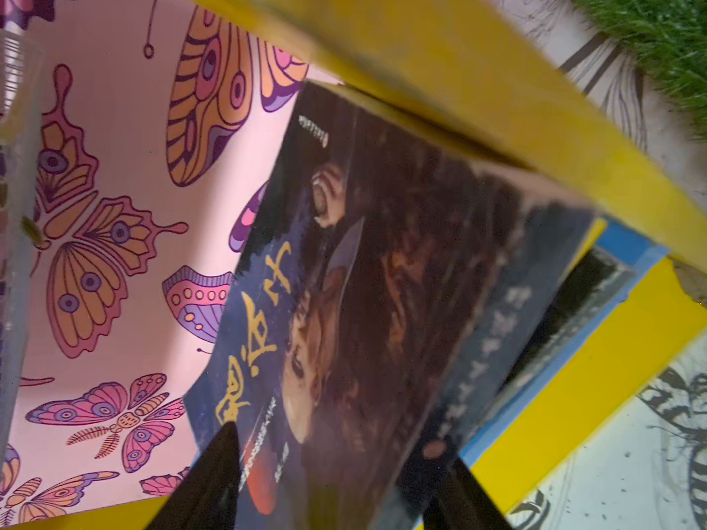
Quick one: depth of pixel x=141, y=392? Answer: 48 cm.
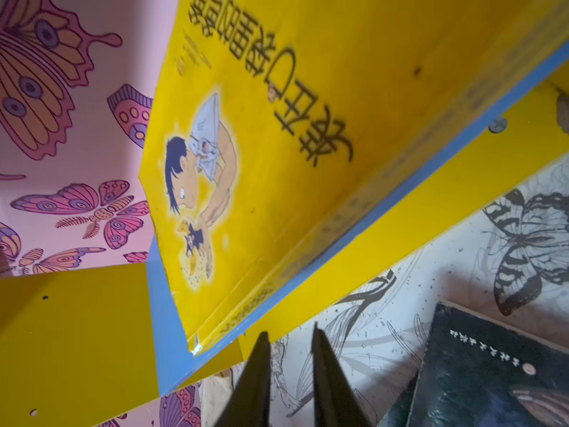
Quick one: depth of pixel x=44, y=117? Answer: 32 cm.
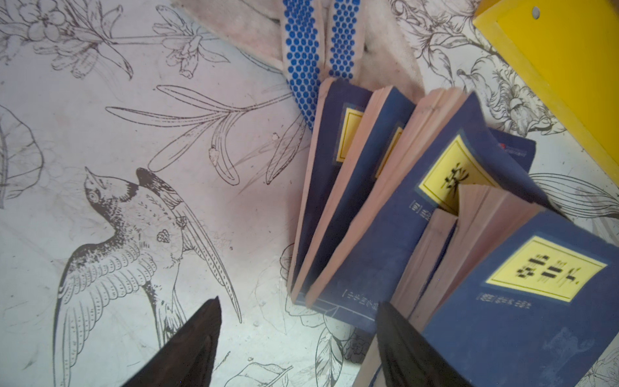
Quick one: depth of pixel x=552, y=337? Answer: 16 cm.
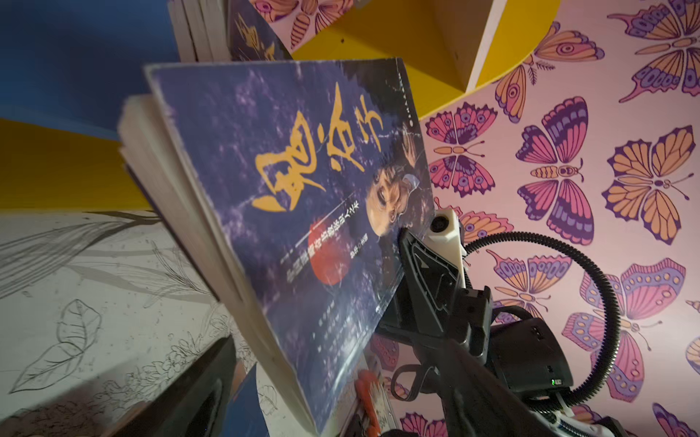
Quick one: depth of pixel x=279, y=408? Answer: 37 cm.
